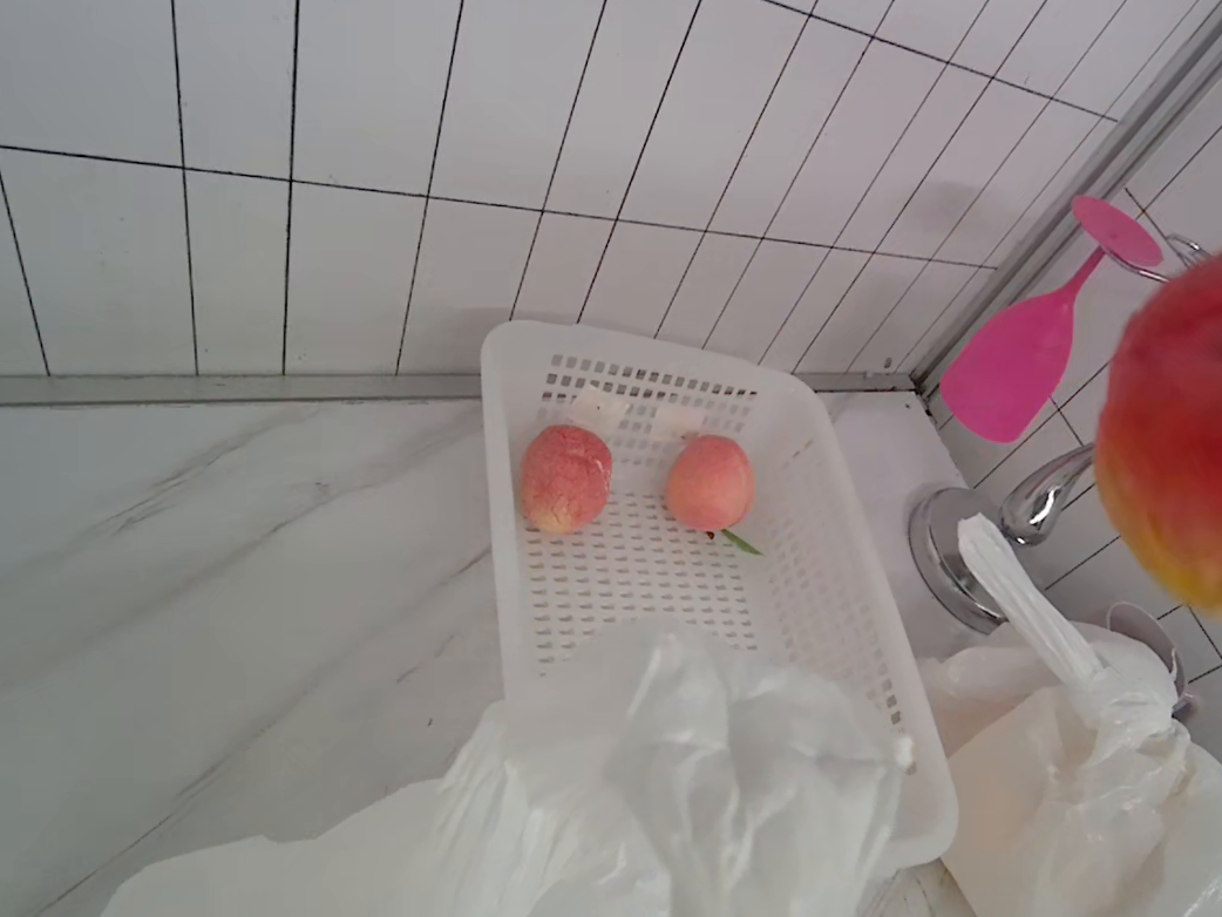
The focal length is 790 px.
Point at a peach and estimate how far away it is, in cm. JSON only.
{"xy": [569, 460], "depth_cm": 52.7}
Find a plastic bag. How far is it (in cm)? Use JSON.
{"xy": [1100, 870], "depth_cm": 47.0}
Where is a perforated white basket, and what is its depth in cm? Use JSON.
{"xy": [795, 602], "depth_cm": 59.9}
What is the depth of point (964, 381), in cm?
64.8
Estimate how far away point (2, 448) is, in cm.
43.1
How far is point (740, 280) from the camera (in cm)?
67.3
